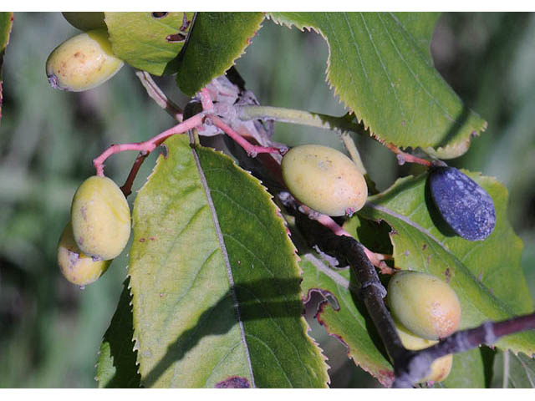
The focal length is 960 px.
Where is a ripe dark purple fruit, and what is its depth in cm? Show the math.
Pixel: (462, 203)
Endpoints: (434, 169), (488, 235)
Size in the image = sqrt((488 - 434)**2 + (235 - 169)**2) = 85 px
Real size ~ 1.3 cm
Depth = focal length * real size / size in the image = 960 * 1.3 / 85 = 14.7 cm
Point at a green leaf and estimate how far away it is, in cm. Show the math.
Pixel: (216, 279)
Endpoints: (171, 139), (249, 384)
Size in the image = sqrt((249 - 171)**2 + (384 - 139)**2) = 257 px
Real size ~ 3.4 cm
Depth = focal length * real size / size in the image = 960 * 3.4 / 257 = 12.7 cm
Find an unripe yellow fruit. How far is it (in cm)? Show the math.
Pixel: (324, 180)
Endpoints: (284, 156), (365, 202)
Size in the image = sqrt((365 - 284)**2 + (202 - 156)**2) = 93 px
Real size ~ 1.2 cm
Depth = focal length * real size / size in the image = 960 * 1.2 / 93 = 12.4 cm
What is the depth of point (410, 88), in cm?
14.3
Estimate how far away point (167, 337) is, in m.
0.12
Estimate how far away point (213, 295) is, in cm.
12.7
